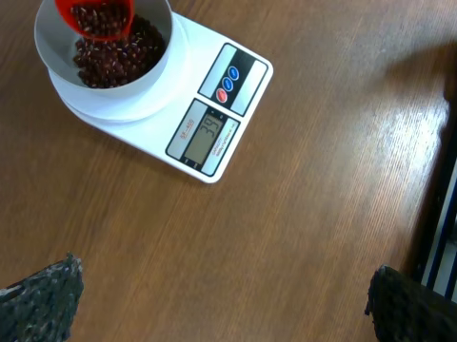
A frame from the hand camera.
Prompt: I want to know how far the bowl at 55,37 is from the camera.
Response: approx. 28.5cm

Prompt: How far are the gripper fingertips from the scale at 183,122?
Response: approx. 24.7cm

Prompt: Camera frame question: should the TCP go up or down to point at the red plastic scoop?
Response: up

Prompt: Should the arm shift up or down, in the image from its camera, to be aimed at the bowl at 55,37?
Response: up

Prompt: Which side of the fingers is the bowl at 55,37 on, and how far over?
Response: 16.3cm left

Prompt: How far must the jaws travel forward to reach the level of the red plastic scoop?
Response: approx. 25.5cm

